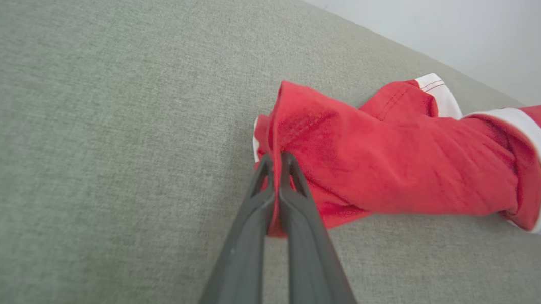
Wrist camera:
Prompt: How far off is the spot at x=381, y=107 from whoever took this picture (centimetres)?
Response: Its depth is about 19.0 centimetres.

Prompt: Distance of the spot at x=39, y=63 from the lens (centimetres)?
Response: Around 11.4 centimetres.

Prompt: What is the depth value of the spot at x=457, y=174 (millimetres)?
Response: Around 132 millimetres.

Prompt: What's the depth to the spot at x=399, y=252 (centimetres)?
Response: 14.0 centimetres, roughly.

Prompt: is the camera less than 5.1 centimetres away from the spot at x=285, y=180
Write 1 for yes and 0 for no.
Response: 0

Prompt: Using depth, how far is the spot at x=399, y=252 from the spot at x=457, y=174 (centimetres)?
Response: It comes to 5.4 centimetres.

